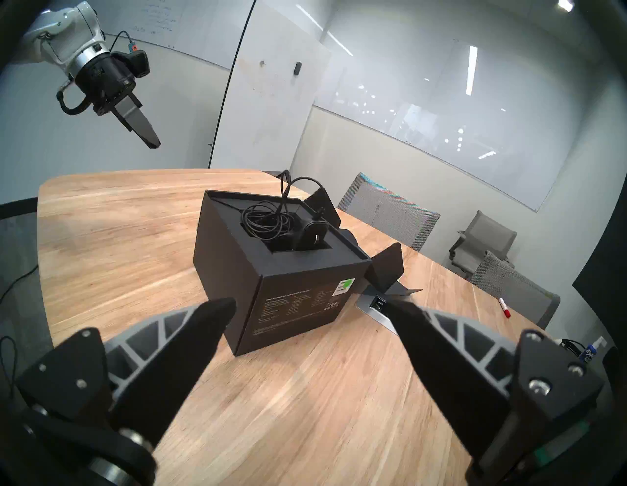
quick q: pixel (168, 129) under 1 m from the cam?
no
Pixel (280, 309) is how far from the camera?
0.33 m
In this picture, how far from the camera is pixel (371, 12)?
2.28 m
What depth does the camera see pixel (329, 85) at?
2.71 m
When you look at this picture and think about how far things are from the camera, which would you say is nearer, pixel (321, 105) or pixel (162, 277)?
pixel (162, 277)
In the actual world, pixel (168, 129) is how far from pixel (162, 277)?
2.00 m
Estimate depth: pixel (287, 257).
0.32 m
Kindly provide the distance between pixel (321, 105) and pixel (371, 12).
1.22 m
